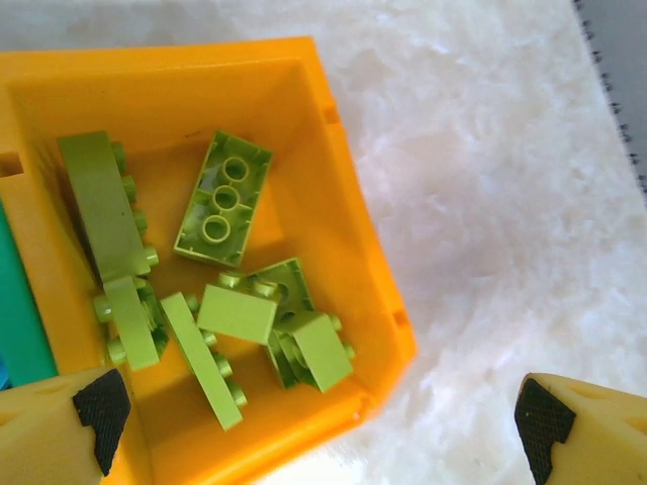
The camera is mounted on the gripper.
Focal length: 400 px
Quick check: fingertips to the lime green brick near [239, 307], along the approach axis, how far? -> around 7 cm
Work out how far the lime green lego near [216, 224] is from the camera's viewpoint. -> around 20 cm
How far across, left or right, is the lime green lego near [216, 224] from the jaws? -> left 5 cm
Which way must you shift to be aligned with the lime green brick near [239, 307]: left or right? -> left
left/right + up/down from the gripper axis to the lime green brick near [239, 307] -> left 3 cm and down 3 cm
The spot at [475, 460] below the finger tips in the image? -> yes
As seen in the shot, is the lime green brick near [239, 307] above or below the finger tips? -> above
